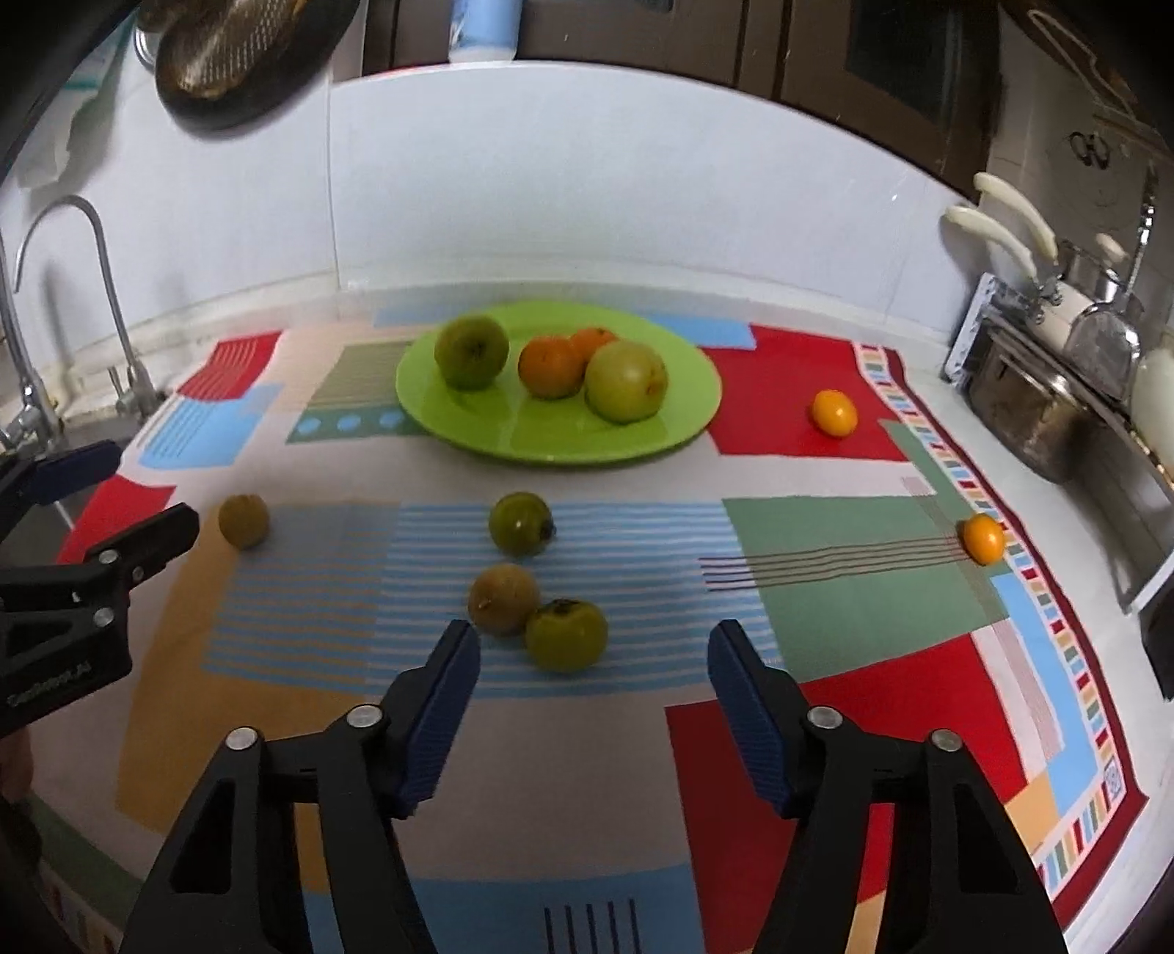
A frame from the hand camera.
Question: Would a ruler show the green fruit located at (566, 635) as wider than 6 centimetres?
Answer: no

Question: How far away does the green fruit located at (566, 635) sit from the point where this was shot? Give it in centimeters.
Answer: approximately 15 centimetres

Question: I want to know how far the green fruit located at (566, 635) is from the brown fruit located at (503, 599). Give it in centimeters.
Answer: approximately 3 centimetres

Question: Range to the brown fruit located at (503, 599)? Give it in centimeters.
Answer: approximately 16 centimetres

